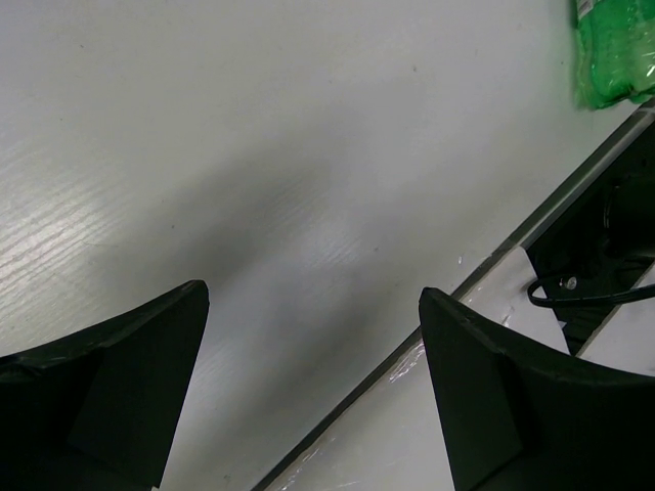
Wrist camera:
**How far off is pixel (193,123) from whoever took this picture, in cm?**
Around 20.0 centimeters

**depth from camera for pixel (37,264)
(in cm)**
Around 17.6 centimeters

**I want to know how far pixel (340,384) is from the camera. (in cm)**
Around 24.1 centimeters

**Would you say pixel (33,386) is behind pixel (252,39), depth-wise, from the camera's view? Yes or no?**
No

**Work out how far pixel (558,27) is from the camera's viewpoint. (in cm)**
Around 30.3 centimeters

